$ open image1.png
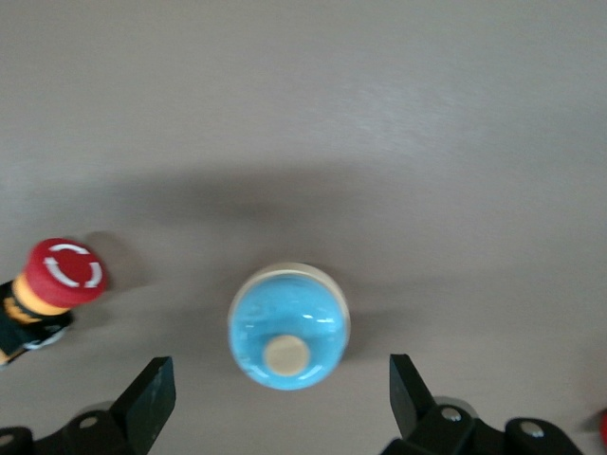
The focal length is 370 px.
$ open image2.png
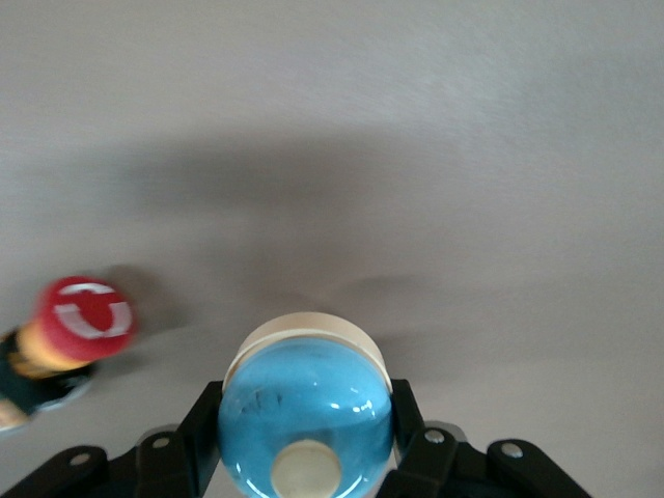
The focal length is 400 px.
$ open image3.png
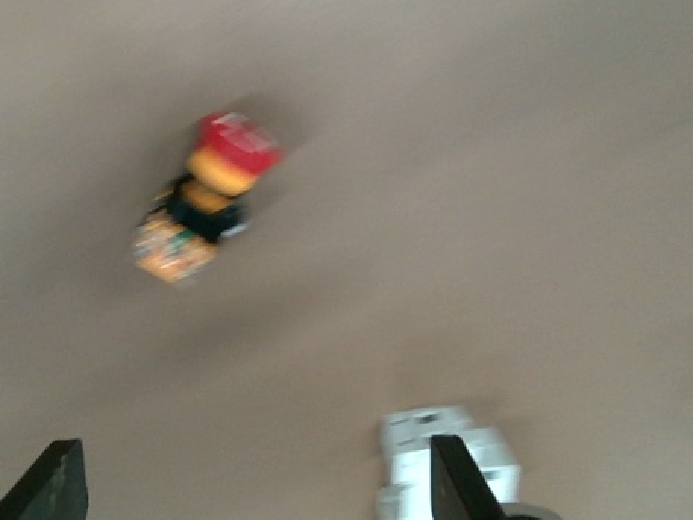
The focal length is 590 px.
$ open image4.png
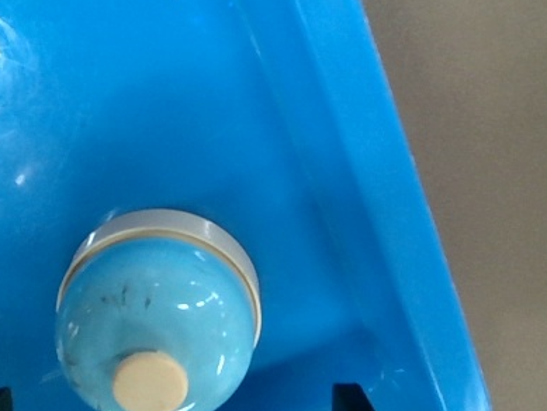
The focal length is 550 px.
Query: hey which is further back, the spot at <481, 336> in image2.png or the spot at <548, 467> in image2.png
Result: The spot at <481, 336> in image2.png
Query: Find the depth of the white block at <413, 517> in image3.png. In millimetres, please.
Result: ~343 mm
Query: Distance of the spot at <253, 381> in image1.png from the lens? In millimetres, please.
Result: ~217 mm
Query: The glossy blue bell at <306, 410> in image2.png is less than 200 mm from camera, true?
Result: Yes
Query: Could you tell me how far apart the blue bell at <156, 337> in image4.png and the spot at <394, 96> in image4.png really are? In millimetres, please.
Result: ~95 mm
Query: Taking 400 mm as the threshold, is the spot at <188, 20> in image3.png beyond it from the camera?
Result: No
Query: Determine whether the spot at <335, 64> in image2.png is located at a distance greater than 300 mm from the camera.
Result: No
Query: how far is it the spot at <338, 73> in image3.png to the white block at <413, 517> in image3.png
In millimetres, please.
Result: ~248 mm
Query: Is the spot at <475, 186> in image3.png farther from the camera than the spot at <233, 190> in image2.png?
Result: Yes
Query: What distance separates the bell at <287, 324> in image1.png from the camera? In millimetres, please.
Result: ~173 mm
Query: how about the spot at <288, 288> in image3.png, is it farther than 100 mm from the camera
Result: Yes
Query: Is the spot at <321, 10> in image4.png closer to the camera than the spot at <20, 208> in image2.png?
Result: Yes
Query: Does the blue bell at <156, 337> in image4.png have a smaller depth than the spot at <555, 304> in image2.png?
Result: Yes
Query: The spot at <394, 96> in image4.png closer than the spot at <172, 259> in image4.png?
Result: No
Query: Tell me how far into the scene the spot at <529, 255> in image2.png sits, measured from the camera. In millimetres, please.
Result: ~176 mm
